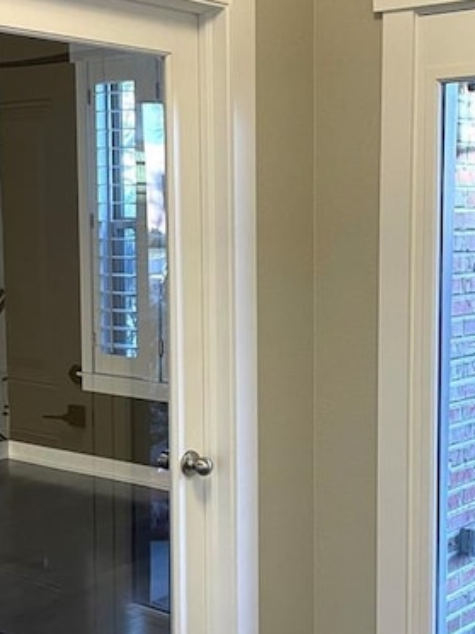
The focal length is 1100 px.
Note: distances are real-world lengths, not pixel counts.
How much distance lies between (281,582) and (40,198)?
127 cm

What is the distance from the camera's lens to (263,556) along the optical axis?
9.74 feet

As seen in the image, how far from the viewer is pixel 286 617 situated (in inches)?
121

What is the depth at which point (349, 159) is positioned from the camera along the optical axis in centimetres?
297

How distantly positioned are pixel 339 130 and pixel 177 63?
20.6 inches

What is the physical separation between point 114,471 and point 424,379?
2.75 feet

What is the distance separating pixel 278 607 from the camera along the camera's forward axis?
303 centimetres

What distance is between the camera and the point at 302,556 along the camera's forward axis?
3.11 metres

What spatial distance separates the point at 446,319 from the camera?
2849 mm

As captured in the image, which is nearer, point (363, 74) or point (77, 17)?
point (77, 17)

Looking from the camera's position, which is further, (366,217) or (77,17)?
(366,217)

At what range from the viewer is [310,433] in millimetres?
3107

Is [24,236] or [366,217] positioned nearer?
[24,236]

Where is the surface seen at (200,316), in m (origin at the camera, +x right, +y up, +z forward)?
(-0.09, 0.00, 2.79)

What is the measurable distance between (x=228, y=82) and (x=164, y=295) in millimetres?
553

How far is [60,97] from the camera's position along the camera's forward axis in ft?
8.23

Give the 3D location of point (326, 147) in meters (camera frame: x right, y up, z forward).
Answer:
(0.25, 0.47, 3.02)

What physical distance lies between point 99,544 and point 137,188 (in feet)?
2.87

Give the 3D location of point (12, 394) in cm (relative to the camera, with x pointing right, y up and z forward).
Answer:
(-50, -17, 246)

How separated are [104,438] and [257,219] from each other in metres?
0.69

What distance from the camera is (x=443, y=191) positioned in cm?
282
